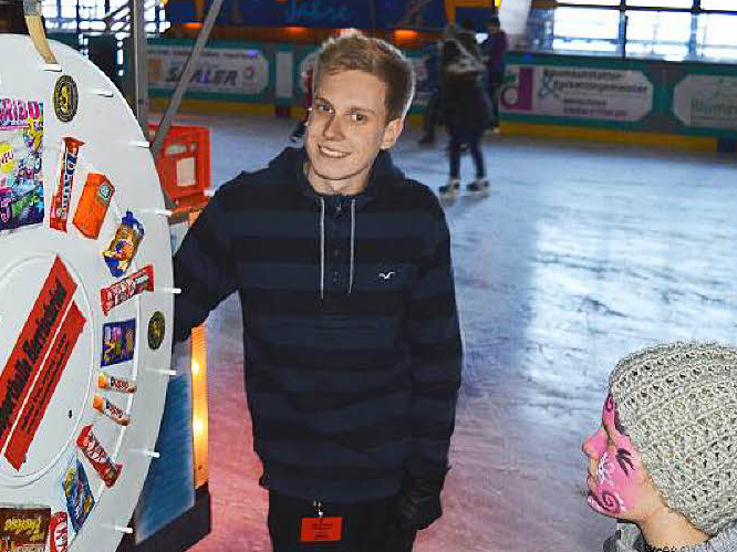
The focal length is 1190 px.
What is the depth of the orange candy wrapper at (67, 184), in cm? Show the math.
Endpoints: (73, 138), (57, 229)
True span: about 14.7 cm
Span in the image = sqrt((73 - 57)^2 + (229 - 138)^2) = 92 px
Distance = focal length * true span / span in the image = 1190 * 14.7 / 92 = 190.1 cm
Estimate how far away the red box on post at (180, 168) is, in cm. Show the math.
Endpoints: (178, 124), (179, 203)
True span: about 27.3 cm
Span in the image = sqrt((179 - 178)^2 + (203 - 124)^2) = 79 px
Distance = focal length * true span / span in the image = 1190 * 27.3 / 79 = 411.2 cm
